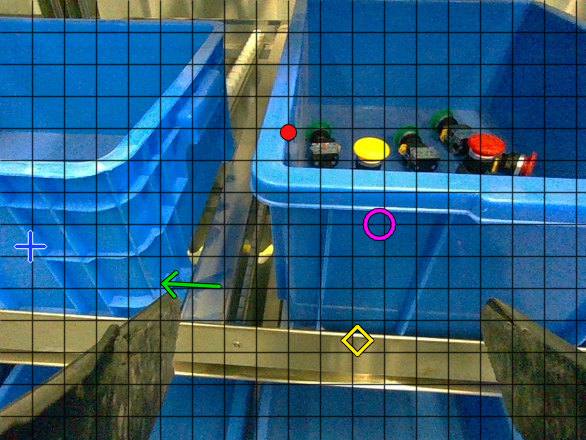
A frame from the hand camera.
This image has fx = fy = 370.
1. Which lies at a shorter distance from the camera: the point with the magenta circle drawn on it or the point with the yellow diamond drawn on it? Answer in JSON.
{"estimate": "point with the magenta circle drawn on it"}
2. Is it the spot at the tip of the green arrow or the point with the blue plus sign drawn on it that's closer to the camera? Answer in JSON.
{"estimate": "point with the blue plus sign drawn on it"}
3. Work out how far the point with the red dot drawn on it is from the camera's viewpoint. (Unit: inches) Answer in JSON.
{"estimate_in": 9.3}
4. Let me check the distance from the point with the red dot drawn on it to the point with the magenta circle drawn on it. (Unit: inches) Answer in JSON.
{"estimate_in": 3.3}
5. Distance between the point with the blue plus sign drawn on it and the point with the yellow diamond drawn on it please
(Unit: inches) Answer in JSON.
{"estimate_in": 9.6}
